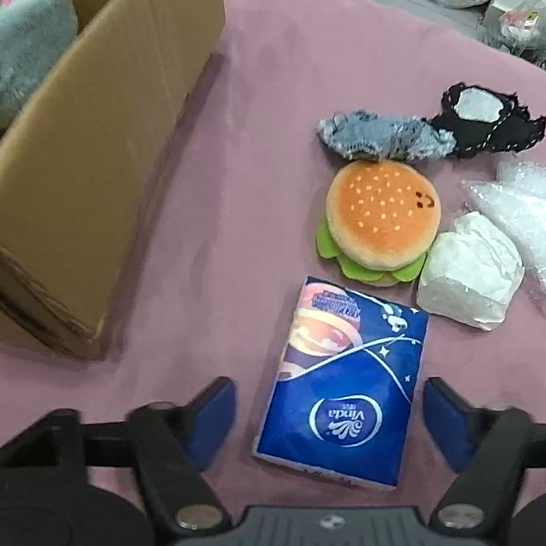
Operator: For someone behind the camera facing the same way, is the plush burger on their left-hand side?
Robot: No
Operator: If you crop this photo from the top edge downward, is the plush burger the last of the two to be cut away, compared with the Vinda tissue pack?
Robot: No
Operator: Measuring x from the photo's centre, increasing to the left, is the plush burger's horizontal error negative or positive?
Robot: Negative
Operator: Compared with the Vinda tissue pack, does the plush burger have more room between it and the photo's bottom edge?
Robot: Yes
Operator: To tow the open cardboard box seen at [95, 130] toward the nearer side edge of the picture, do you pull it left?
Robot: Yes
